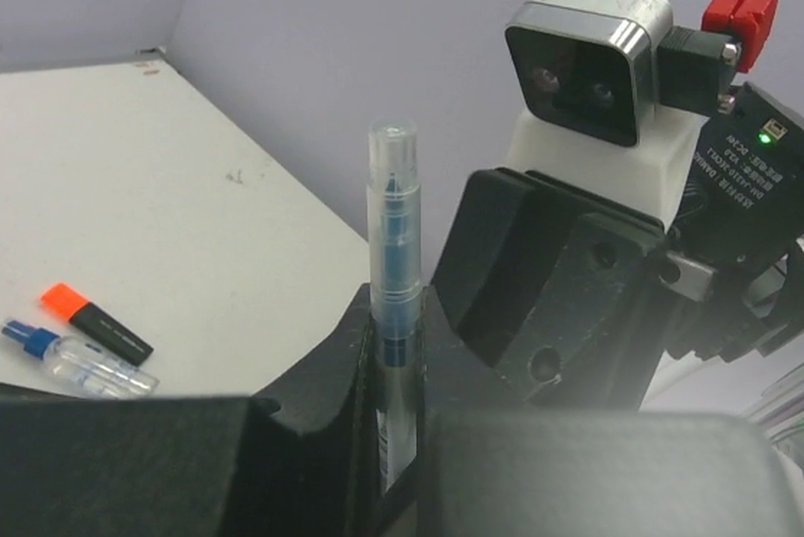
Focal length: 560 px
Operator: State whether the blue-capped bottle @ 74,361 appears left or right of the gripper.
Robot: left
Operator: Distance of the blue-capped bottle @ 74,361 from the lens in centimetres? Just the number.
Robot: 46.2
